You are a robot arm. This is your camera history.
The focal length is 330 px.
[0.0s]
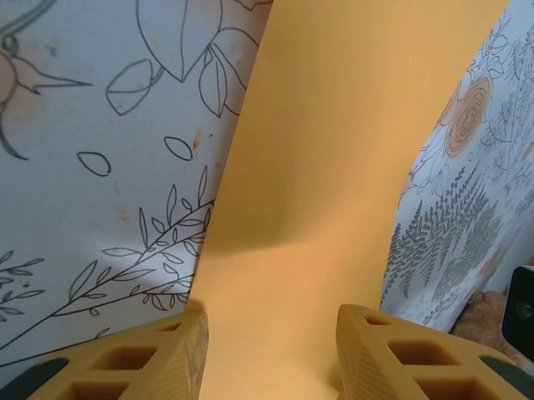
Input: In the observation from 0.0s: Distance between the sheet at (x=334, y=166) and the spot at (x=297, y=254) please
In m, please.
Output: 0.030 meters
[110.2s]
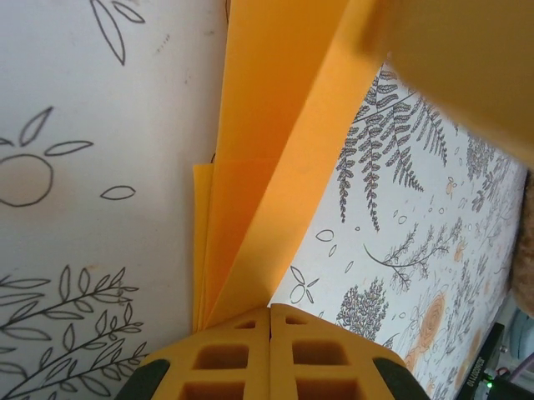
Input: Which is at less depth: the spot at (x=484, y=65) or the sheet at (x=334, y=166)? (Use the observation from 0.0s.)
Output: the sheet at (x=334, y=166)
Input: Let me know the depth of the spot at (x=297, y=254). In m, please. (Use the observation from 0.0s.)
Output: 0.105 meters
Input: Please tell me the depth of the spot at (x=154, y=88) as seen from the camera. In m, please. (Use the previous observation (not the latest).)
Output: 0.057 meters
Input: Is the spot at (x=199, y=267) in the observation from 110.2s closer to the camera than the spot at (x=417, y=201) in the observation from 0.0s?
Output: yes
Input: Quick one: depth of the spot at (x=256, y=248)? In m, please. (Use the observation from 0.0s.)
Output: 0.091 meters
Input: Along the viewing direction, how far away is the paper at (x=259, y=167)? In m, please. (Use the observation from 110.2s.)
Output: 0.069 meters
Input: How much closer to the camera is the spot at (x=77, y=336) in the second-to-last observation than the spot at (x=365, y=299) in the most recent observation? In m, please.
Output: 0.072 meters
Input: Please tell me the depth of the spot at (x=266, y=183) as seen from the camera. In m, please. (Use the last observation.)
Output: 0.068 meters
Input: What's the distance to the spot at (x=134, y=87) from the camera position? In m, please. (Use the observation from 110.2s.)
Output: 0.059 meters
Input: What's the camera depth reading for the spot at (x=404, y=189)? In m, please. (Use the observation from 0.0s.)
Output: 0.144 meters
